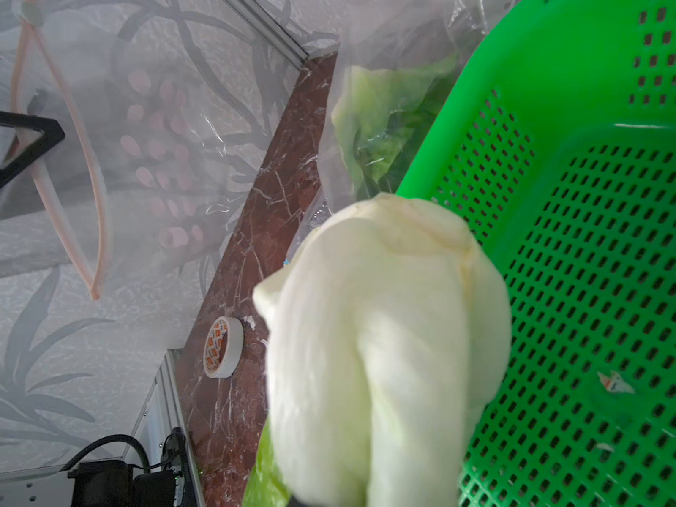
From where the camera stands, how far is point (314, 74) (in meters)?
0.57

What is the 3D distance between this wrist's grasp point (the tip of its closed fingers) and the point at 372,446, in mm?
30

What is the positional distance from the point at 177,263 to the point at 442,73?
0.67 meters

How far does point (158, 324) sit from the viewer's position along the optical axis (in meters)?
0.70

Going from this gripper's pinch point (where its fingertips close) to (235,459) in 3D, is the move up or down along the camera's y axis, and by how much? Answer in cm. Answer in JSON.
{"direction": "down", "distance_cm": 21.9}

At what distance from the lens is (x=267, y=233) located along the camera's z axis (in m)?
0.52

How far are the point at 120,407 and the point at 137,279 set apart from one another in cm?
31.2

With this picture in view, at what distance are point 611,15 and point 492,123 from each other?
71mm

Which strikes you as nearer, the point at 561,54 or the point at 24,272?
the point at 561,54

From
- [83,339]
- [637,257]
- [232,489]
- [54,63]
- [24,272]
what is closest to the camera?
[637,257]

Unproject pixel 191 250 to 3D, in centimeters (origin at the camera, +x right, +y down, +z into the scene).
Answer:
(-34.1, -0.6, 68.7)

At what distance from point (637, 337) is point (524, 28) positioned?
7.10 inches

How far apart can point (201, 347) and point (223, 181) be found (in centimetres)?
34.5

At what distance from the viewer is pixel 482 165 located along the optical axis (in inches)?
7.65

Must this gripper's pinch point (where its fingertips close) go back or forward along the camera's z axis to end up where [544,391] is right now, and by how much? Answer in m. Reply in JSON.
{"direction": "forward", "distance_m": 0.083}

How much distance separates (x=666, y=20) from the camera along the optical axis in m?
0.14

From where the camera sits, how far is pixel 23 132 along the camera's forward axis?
272 mm

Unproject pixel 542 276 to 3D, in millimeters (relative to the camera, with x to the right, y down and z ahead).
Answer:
(146, 15, 196)

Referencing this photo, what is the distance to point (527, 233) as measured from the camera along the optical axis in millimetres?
211

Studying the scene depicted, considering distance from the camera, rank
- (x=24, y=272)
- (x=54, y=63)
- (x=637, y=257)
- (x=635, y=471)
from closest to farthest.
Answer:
(x=635, y=471) → (x=637, y=257) → (x=54, y=63) → (x=24, y=272)

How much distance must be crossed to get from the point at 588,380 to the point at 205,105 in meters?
0.72

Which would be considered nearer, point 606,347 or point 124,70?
point 606,347

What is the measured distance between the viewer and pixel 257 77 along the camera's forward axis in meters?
0.65

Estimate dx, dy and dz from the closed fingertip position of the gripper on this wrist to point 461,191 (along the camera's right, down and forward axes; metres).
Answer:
(0.081, -0.091, 0.100)

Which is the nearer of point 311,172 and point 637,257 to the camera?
point 637,257

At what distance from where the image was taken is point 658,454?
0.453 ft

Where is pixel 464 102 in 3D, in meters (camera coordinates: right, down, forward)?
(0.080, -0.089, 0.177)
